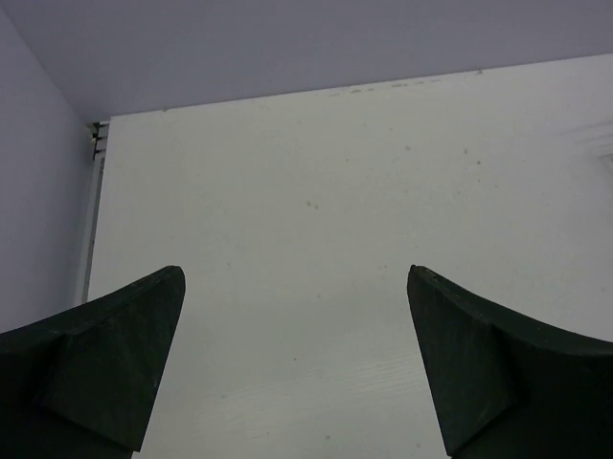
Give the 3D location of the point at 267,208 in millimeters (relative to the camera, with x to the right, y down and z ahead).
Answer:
(-58, -35, 521)

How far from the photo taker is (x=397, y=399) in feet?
1.305

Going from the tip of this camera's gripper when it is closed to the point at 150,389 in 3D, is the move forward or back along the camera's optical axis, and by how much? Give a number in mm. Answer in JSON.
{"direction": "back", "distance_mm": 29}

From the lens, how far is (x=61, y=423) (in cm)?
7.8

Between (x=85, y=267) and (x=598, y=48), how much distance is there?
3.039ft

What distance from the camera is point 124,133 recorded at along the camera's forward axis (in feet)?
1.964

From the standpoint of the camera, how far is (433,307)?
0.120 m

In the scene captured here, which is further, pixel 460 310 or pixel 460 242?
pixel 460 242

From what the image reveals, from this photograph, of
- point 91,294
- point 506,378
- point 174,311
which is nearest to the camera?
point 506,378

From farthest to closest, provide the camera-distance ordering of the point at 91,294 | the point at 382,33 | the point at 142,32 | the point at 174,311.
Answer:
the point at 382,33
the point at 142,32
the point at 91,294
the point at 174,311

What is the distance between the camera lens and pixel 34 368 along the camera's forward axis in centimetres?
7.0

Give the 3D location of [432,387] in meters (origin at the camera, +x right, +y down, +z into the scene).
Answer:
(0.040, 0.050, 0.122)

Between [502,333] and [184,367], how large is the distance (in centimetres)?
40.5

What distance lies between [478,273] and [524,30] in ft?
1.445

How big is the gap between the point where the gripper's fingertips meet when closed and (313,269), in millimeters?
327

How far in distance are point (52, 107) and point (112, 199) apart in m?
0.156

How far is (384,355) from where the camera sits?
0.421 m

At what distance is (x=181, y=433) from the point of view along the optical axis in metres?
0.385

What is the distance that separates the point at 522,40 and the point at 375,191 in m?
0.393

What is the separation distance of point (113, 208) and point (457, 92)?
58.1 centimetres

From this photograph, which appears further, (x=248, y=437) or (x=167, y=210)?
(x=167, y=210)

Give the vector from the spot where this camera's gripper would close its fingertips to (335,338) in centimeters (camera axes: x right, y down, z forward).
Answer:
(3.6, 10.4, 28.2)

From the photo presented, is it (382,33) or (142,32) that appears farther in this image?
(382,33)

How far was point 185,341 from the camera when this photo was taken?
0.432 m

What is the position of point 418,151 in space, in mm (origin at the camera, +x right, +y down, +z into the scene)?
(166, -127, 571)

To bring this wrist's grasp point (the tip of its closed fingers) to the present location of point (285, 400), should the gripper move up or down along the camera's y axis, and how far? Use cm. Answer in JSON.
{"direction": "down", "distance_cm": 16.1}

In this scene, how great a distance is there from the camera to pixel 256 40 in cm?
55.3
